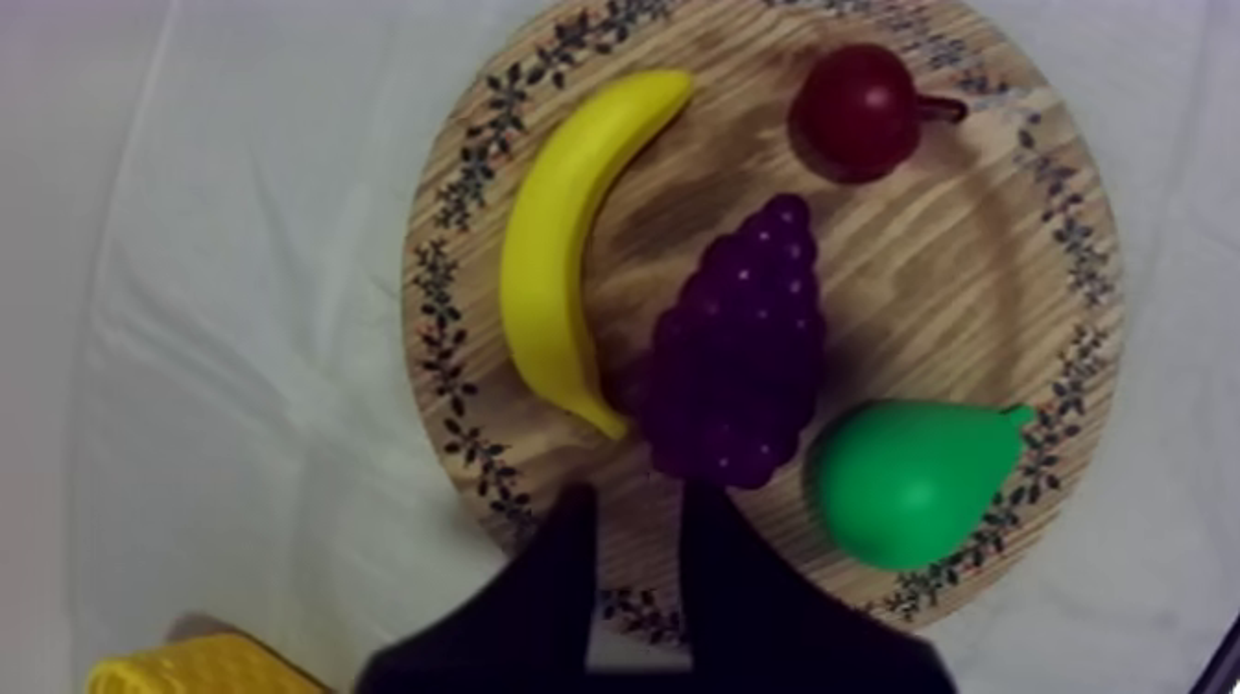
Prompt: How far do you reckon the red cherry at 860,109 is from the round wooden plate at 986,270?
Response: 96mm

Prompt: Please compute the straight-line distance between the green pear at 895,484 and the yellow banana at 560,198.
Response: 167mm

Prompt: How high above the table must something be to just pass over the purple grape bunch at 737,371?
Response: 56mm

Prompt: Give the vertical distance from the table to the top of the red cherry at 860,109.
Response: 49mm

